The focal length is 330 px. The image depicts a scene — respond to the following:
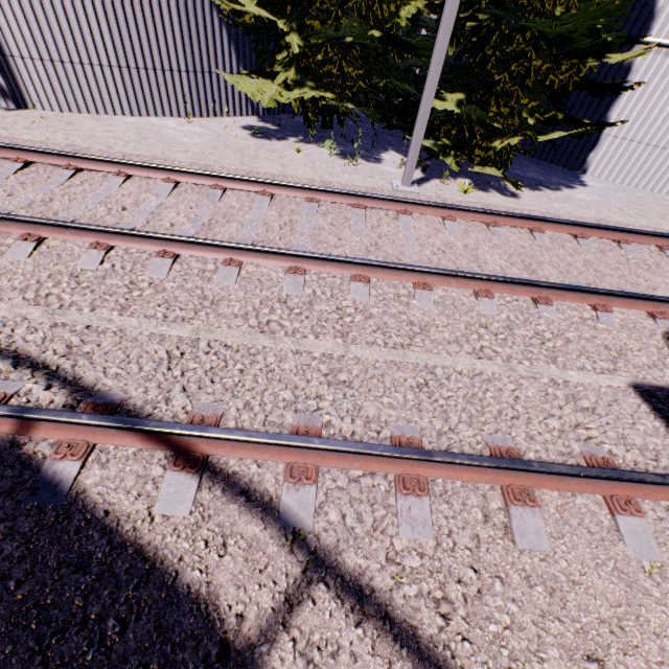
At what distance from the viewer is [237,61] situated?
865 cm

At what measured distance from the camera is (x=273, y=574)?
1.94 metres

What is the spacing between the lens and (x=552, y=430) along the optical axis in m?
2.90

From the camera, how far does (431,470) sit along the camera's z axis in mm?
2418

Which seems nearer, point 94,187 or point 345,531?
point 345,531

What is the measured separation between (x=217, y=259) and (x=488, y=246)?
13.2ft

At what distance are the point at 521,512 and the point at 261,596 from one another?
1769mm

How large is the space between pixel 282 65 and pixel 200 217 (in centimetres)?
537

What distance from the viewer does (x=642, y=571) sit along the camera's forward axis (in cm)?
218

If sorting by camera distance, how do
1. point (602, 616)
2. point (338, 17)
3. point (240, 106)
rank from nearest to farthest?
point (602, 616) < point (338, 17) < point (240, 106)

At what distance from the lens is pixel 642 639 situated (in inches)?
75.9

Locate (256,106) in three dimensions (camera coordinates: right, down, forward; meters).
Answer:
(-2.24, -6.56, 9.61)

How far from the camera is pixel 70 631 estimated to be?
1.68 metres

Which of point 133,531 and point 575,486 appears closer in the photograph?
point 133,531

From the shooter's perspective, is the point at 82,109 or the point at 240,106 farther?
the point at 240,106

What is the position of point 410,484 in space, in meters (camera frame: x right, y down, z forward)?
(0.53, 1.05, 2.33)

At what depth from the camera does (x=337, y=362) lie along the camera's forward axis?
3.29m

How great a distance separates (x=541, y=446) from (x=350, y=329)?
79.7 inches

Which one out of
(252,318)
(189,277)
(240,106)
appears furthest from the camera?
(240,106)

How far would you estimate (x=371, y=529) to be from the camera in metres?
2.17

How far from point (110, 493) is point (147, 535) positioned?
39 centimetres

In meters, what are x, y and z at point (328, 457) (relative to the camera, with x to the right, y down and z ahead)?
(-0.04, 0.88, 2.38)

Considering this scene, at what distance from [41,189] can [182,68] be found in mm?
5481
